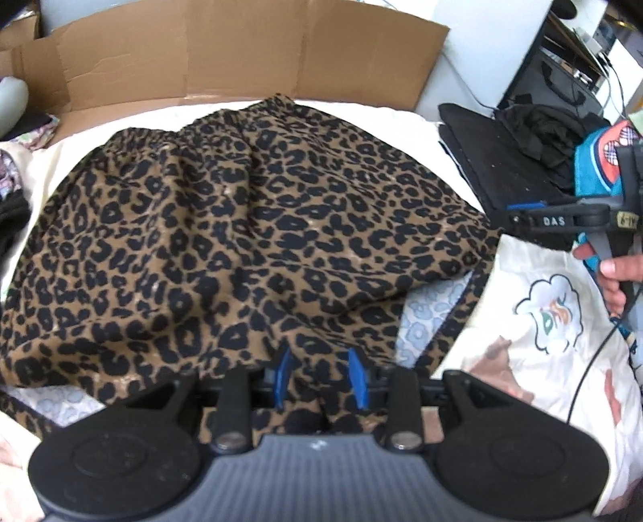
(1) Is the spot at (148, 151) nearer the camera than the spot at (530, 145), or is it the reverse?
Solution: the spot at (148, 151)
(2) Can you tell how far the spot at (134, 79) is from the camera? (in cm)
Solution: 36.6 cm
(3) How far does the spot at (464, 355) lie from the point of view of this shot? (in cm)
Solution: 25.5 cm
(4) Is the spot at (349, 278) less than 11 cm away from where the picture was taken?
Solution: no
(5) From the camera, how far is the spot at (456, 493)? (in cm)
Solution: 3.9 cm
(6) Looking at this photo, what's the depth of the spot at (341, 106)? (in cm)
Solution: 43.0 cm
